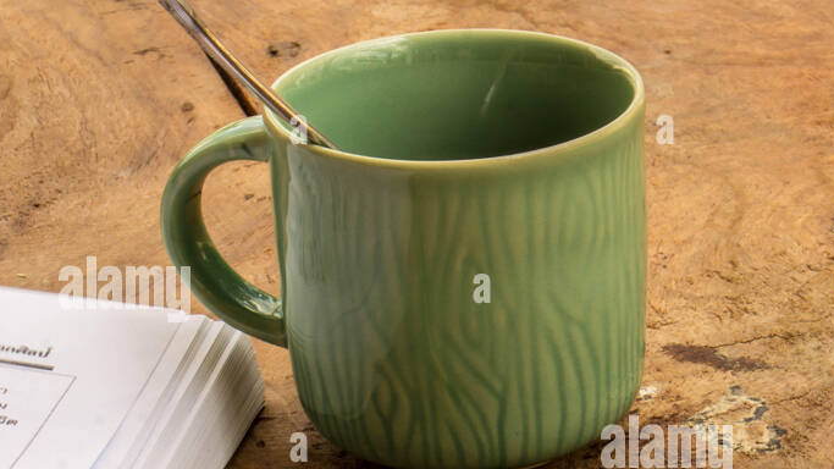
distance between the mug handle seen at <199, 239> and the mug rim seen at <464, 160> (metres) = 0.074
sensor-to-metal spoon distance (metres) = 0.480
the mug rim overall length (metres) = 0.081
